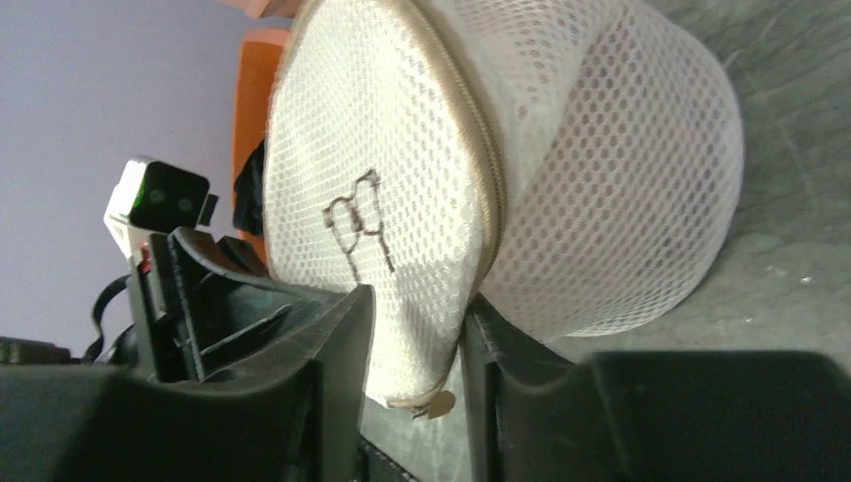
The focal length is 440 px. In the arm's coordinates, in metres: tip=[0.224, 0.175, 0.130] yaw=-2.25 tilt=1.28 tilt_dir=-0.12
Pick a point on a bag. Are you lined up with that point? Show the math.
Bag: pixel (504, 140)
Going straight down, the gripper lands at: (416, 293)
Gap right in the image ≈ 0.055 m
Gap up in the image ≈ 0.038 m
Image right, in the arm's axes = (cos(yaw), sin(yaw)) = (cos(-2.25), sin(-2.25)) = (-0.628, -0.778)
Image up, in the arm's axes = (-sin(yaw), cos(yaw)) = (0.778, -0.628)
Move = gap right × image right + gap up × image up = 0.055 × (-0.628, -0.778) + 0.038 × (0.778, -0.628) = (-0.005, -0.067) m
Target = tip + move = (0.224, 0.175) + (-0.005, -0.067) = (0.219, 0.108) m
Length of the move = √((-0.005)² + (-0.067)²) = 0.067 m
Lined up (within 0.02 m)? 0.067 ≥ 0.02, so no
